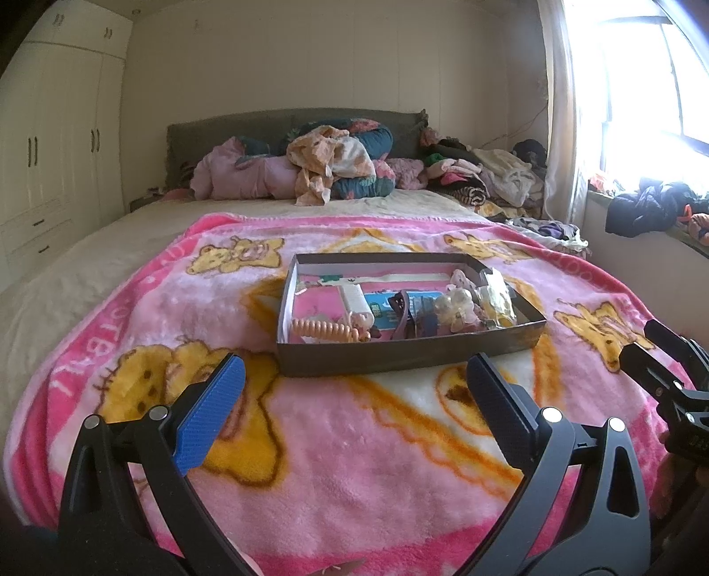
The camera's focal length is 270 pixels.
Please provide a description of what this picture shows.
The picture shows a bedroom viewed past dark gripper fingers, with a shallow box of small assorted items on a pink patterned blanket and a pile of clothes and bedding near the headboard.

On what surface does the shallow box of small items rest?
It rests on a pink blanket with yellow cartoon animal designs, spread over a bed.

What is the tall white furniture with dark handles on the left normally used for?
It is normally used for storing clothes and other household belongings.

Depth to the shallow dark cardboard tray seen at (399, 355), please. Give it in cm. Leave out the unit.
24.2

